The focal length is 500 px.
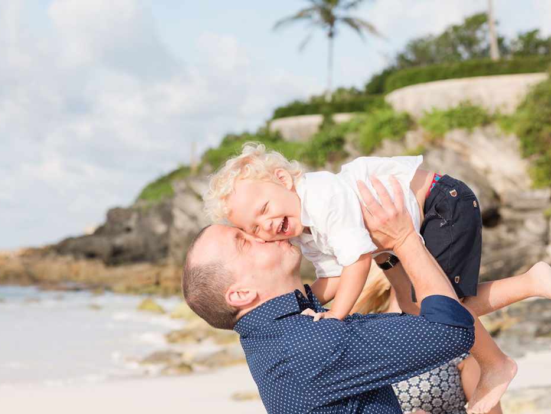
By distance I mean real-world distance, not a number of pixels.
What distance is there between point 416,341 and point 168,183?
29.6 metres

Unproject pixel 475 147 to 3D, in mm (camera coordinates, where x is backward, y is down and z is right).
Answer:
(-15823, -1877, 6311)

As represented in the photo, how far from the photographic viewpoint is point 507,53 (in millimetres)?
31313

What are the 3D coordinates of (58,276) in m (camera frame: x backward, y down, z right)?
(-25.08, 3.49, -10.94)

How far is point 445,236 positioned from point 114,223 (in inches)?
1111

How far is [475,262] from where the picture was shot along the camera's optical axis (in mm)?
2740

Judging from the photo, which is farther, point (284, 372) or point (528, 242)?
point (528, 242)

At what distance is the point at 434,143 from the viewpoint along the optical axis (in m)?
16.8

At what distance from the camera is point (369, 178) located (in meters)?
2.68

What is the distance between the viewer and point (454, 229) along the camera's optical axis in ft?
8.78

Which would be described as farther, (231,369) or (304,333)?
(231,369)

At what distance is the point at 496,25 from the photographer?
101ft

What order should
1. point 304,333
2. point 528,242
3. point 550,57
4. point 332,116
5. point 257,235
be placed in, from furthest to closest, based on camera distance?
point 332,116 → point 550,57 → point 528,242 → point 257,235 → point 304,333

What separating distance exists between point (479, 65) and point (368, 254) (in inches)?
725

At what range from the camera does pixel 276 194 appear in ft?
8.63

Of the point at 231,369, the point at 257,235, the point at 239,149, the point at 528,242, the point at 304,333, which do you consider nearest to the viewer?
the point at 304,333

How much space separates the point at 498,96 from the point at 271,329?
706 inches

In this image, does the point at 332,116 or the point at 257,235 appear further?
the point at 332,116

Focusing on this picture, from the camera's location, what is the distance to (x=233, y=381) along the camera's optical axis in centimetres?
701

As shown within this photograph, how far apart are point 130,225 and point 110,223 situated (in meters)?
1.97

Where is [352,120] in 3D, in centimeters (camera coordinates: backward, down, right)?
(-2006, -347, 310)

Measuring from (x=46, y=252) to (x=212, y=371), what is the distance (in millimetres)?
25068

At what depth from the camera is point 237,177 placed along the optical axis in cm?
269
